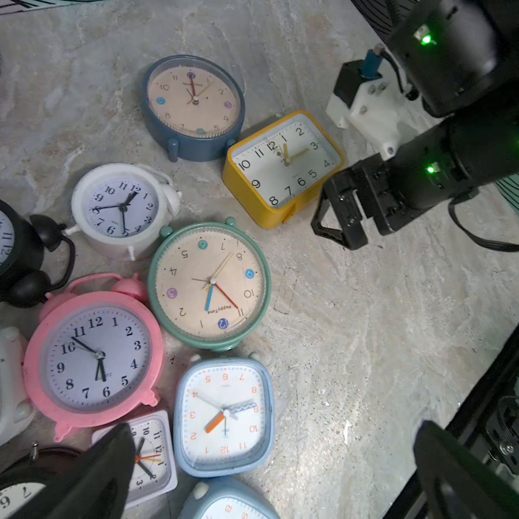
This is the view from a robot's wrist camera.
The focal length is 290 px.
- Tell me the horizontal and vertical moves to align the end effector with the alarm clock seen at <192, 103>. Use cm. Number only. Count right and down as positive.
= (-10.3, -9.3)
- Is the gripper pointing at the teal round clock seen at <209, 283> tightly enough, meaning within 3.9 centimeters? Yes or no?
= No
- Estimate how much forward motion is left before the fingertips draw level with the alarm clock seen at <192, 103>. Use cm. Number only.
= 34.9
- How far is it, along the gripper's heading, from the fingertips to the teal round clock seen at <209, 283>? Use cm. Number only.
= 19.9
